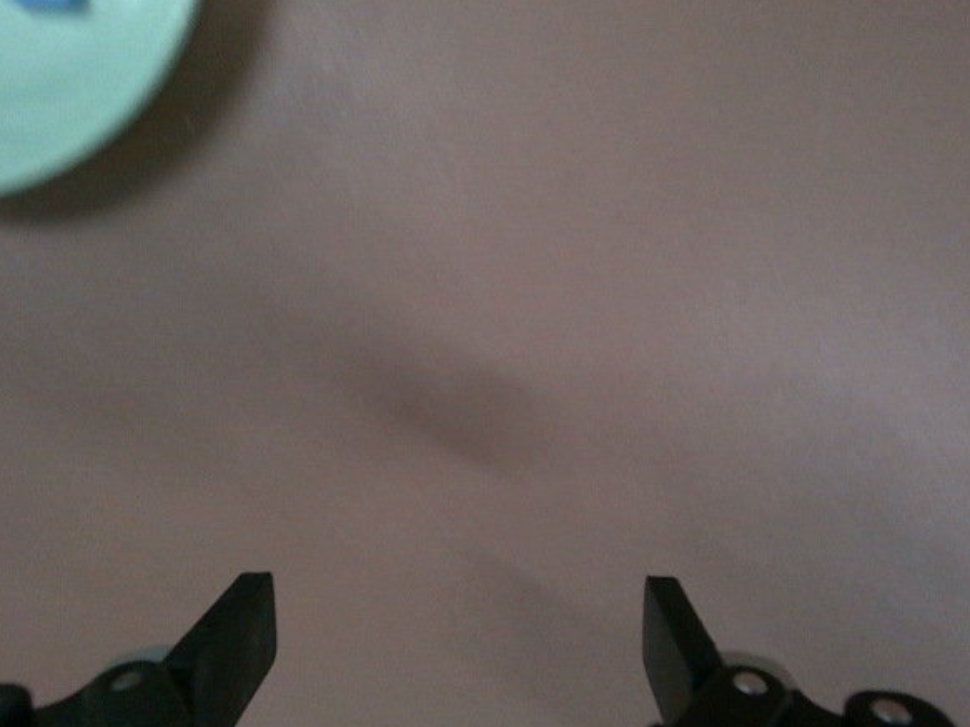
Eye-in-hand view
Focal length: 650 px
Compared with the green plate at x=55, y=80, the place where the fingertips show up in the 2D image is lower.
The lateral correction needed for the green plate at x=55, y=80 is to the left.
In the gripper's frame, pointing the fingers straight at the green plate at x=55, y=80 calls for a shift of 14 cm to the left and 16 cm up.
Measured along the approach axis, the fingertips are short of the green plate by 7 cm.
